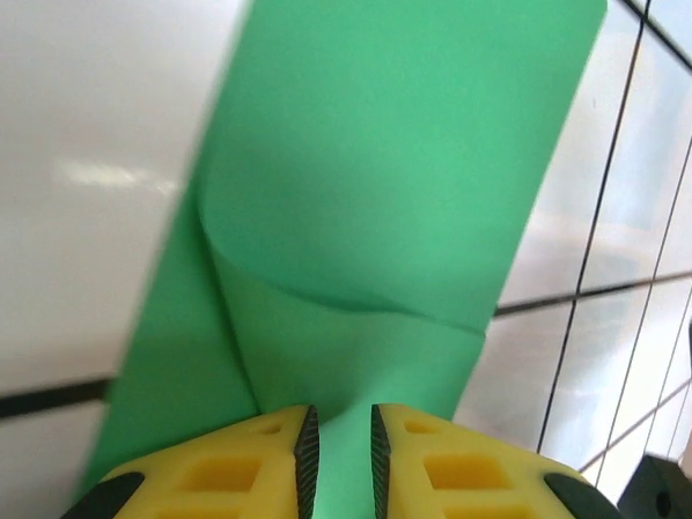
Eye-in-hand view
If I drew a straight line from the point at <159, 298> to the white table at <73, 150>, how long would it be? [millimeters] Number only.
24
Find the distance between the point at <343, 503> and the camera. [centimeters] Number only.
10.8
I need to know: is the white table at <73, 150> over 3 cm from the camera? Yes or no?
Yes
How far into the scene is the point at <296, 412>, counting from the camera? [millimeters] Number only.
84
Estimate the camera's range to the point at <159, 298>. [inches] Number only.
2.7
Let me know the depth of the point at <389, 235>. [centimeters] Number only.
9.7
